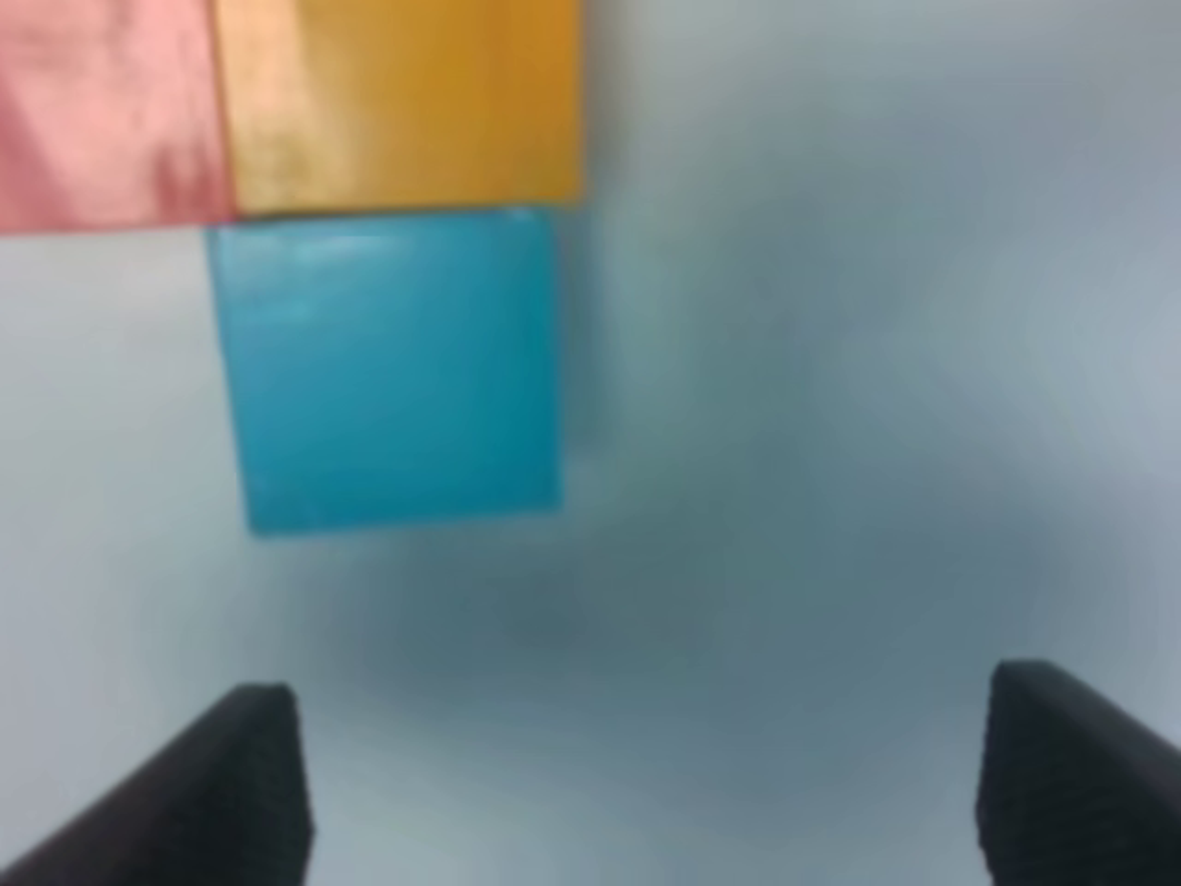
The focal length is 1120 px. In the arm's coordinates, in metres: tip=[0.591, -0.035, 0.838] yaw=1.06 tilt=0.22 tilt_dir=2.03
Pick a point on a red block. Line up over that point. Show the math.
Red block: at (113, 143)
Going straight down, the gripper lands at: (539, 524)
Offset right in the picture ~ -0.054 m
Offset up in the picture ~ 0.060 m
Picture right, in the arm's axes = (cos(yaw), sin(yaw)) = (cos(1.06), sin(1.06)) = (0.489, 0.872)
Picture up, in the arm's axes = (-sin(yaw), cos(yaw)) = (-0.872, 0.489)
Move = offset right * picture right + offset up * picture up = -0.054 * (0.489, 0.872) + 0.060 * (-0.872, 0.489) = (-0.079, -0.018) m
Target = tip + move = (0.591, -0.035) + (-0.079, -0.018) = (0.512, -0.053) m
Length of the move = sqrt((-0.079)**2 + (-0.018)**2) = 0.081 m
Lined up to begin with (within 0.02 m)? 0.081 >= 0.02, so no
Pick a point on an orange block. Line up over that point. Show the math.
Orange block: at (362, 102)
Going straight down, the gripper lands at: (539, 524)
Offset right in the picture ~ -0.026 m
Offset up in the picture ~ 0.065 m
Picture right, in the arm's axes = (cos(yaw), sin(yaw)) = (cos(1.06), sin(1.06)) = (0.489, 0.872)
Picture up, in the arm's axes = (-sin(yaw), cos(yaw)) = (-0.872, 0.489)
Move = offset right * picture right + offset up * picture up = -0.026 * (0.489, 0.872) + 0.065 * (-0.872, 0.489) = (-0.069, 0.009) m
Target = tip + move = (0.591, -0.035) + (-0.069, 0.009) = (0.522, -0.026) m
Length of the move = sqrt((-0.069)**2 + 0.009**2) = 0.070 m
Lined up to begin with (within 0.02 m)? 0.070 >= 0.02, so no
